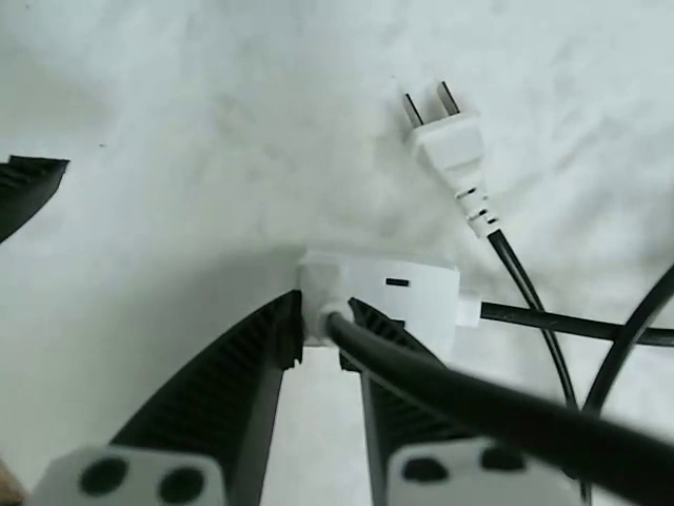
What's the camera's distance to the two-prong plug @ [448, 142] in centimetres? Around 15.1 cm.
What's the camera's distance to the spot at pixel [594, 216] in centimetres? Around 15.4 cm.
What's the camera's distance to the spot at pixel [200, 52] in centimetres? Around 16.3 cm.
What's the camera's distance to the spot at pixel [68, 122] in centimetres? Around 16.2 cm.
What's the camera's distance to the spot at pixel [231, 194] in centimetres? Around 15.9 cm.
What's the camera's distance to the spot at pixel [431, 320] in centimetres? Around 14.3 cm.
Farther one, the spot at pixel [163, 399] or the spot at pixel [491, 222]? The spot at pixel [491, 222].
